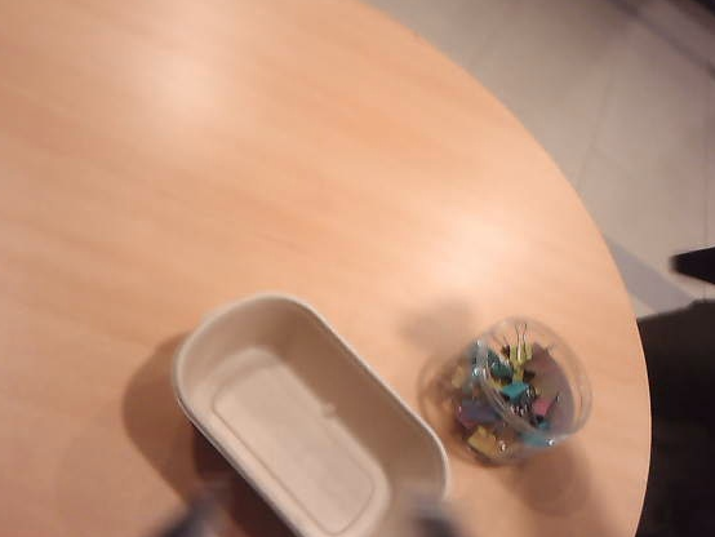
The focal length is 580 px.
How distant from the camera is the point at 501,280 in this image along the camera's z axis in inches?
23.05

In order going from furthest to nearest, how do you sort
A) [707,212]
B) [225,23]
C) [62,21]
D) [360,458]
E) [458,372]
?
1. [707,212]
2. [225,23]
3. [62,21]
4. [458,372]
5. [360,458]

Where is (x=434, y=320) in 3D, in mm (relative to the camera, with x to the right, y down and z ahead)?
(68, 47, 519)

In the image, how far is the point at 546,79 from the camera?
2619mm

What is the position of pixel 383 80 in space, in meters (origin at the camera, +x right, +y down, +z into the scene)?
(0.032, -0.224, 0.701)

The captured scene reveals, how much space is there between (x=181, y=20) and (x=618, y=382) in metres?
0.572

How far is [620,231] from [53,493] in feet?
7.138

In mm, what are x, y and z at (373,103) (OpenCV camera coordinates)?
(18, -186, 665)

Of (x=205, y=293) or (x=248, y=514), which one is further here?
(x=205, y=293)

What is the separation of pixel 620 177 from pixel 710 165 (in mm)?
764

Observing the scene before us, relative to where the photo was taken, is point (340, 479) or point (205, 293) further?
point (205, 293)

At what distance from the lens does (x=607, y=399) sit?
552 millimetres

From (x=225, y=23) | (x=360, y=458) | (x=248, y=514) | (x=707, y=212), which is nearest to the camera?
(x=248, y=514)

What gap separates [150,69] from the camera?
553 mm

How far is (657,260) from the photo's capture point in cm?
216.1

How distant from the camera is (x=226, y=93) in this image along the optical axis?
576 millimetres

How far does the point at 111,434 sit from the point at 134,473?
28mm

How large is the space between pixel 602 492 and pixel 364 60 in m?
0.528

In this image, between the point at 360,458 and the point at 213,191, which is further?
the point at 213,191

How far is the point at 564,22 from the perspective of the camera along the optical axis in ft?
10.071

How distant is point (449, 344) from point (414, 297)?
0.052 m

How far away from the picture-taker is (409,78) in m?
0.726

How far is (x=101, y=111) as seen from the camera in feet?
1.642
